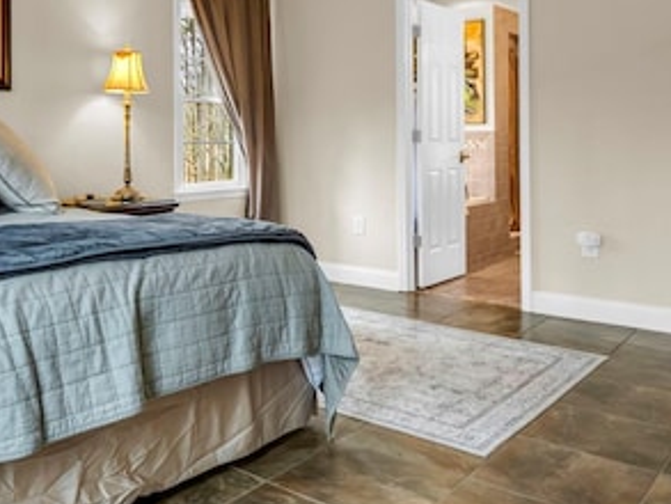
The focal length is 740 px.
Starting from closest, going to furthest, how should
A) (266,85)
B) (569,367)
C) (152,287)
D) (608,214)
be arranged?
1. (152,287)
2. (569,367)
3. (608,214)
4. (266,85)

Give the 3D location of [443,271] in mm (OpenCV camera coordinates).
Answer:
(754, 114, 5771)

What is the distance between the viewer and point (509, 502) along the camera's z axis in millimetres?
2446

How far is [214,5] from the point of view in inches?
192

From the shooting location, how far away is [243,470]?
99.4 inches

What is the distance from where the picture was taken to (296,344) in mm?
2531

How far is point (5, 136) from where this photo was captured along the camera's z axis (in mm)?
3075

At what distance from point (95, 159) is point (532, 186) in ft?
8.82

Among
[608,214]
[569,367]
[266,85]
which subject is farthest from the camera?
[266,85]

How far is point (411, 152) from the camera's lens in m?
5.26

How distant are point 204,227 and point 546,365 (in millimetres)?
2000

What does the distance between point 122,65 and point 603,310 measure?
3.13 meters

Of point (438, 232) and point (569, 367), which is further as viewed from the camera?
point (438, 232)

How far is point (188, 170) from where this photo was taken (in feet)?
16.7

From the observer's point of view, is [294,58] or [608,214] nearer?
[608,214]

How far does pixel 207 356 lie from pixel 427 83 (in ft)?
12.0

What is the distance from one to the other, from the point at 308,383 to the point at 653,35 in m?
2.93

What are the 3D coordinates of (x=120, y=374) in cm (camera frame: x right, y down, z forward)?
(-56, 31, 189)

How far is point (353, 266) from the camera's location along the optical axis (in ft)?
18.3

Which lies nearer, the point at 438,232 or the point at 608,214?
the point at 608,214

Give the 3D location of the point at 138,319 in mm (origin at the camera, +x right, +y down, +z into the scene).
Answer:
(-537, 182, 1980)

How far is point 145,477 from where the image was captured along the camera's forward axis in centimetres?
217

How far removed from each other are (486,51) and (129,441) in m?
6.07
